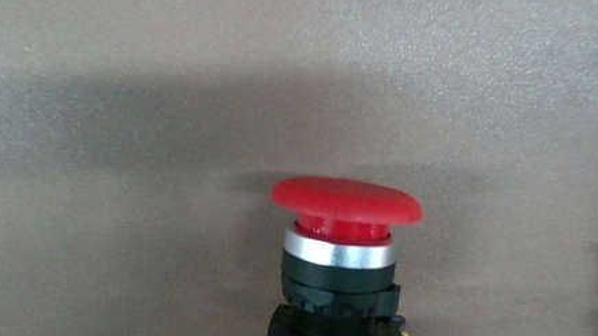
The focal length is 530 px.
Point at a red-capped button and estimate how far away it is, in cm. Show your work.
Pixel: (355, 212)
Endpoints: (277, 204), (420, 219)
Span in the image = sqrt((420 - 277)**2 + (219 - 204)**2) = 144 px
True span ~ 3.6 cm
Depth = focal length * true span / span in the image = 530 * 3.6 / 144 = 13.2 cm
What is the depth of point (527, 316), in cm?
17.3
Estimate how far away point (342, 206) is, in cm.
12.5
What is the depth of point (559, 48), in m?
0.157
